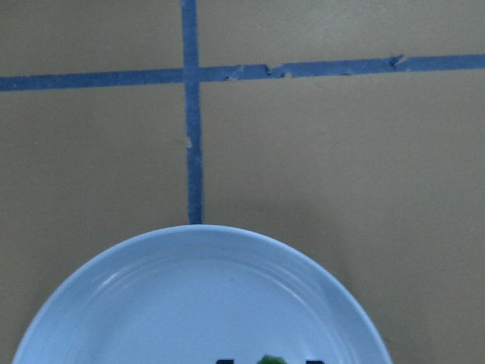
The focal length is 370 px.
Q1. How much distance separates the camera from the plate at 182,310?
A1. Around 22 centimetres.

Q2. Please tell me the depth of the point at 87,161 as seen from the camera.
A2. The camera is 23 centimetres from the point at 87,161.

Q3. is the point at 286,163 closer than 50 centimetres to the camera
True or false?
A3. True.

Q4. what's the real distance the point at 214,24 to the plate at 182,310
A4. They're about 18 centimetres apart.

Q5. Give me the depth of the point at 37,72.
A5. Depth: 24 centimetres.

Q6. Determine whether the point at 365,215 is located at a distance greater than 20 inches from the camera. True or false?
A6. False.

